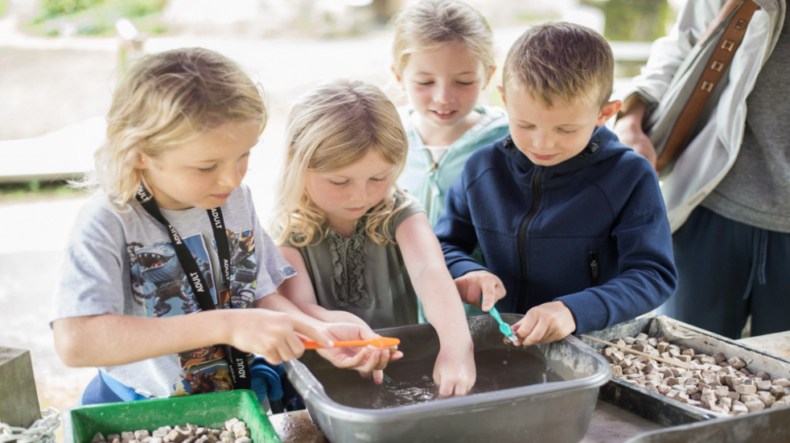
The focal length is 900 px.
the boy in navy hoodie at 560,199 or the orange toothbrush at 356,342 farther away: The boy in navy hoodie.
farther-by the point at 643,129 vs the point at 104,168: 60.4cm.
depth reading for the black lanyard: 119.0cm.
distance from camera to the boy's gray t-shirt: 117.5cm.
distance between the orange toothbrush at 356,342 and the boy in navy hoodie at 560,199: 45.8cm.
